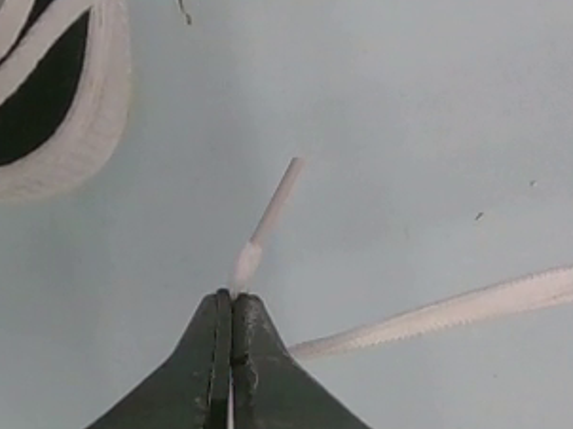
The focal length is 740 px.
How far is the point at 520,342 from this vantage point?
0.25m

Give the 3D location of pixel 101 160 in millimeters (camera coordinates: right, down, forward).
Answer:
(-58, -17, 228)

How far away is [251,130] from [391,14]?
0.06 metres

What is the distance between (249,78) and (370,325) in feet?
0.30

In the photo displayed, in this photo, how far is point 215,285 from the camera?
0.25 m

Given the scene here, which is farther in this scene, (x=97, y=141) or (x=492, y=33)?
(x=492, y=33)

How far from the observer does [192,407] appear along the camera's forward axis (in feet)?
0.29

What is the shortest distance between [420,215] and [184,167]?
0.08 meters

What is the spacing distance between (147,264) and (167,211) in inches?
0.76

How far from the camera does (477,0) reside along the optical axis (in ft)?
0.80

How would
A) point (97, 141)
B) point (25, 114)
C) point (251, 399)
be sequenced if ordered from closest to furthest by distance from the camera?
point (251, 399), point (25, 114), point (97, 141)

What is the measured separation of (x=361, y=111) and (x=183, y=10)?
6.7 centimetres

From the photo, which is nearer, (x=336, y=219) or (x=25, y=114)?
(x=25, y=114)

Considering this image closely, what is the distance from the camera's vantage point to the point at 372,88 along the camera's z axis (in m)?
0.24

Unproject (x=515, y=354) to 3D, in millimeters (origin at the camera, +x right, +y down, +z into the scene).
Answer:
(76, 47, 251)

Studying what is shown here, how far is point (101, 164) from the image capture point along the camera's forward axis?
9.04 inches

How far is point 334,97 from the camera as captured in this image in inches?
9.64

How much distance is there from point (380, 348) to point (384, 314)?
12 millimetres

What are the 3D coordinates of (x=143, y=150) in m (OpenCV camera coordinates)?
(-0.048, -0.021, 0.245)

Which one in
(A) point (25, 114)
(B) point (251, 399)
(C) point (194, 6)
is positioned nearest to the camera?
(B) point (251, 399)

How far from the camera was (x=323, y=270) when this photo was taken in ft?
0.82

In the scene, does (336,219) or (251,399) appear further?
(336,219)

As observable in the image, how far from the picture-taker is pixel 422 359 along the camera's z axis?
0.25 metres
